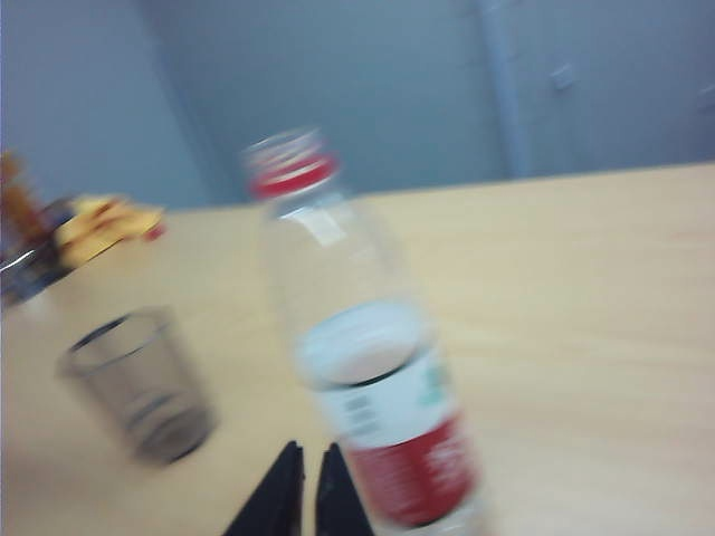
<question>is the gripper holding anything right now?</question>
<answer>it doesn't look like it's gripping anything.</answer>
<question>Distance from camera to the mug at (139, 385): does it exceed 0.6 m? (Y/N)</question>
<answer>N</answer>
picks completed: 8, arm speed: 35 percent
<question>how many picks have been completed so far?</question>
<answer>8 picks have been completed.</answer>
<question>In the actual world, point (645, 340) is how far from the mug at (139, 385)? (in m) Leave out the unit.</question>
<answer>0.36</answer>
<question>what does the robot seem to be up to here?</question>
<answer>it seems to be reaching toward the bottle on the table, maybe to pick it up.</answer>
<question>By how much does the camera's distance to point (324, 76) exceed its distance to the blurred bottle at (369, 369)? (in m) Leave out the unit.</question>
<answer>1.90</answer>
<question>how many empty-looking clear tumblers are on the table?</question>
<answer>just one</answer>
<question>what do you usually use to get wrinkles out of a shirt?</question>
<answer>an iron</answer>
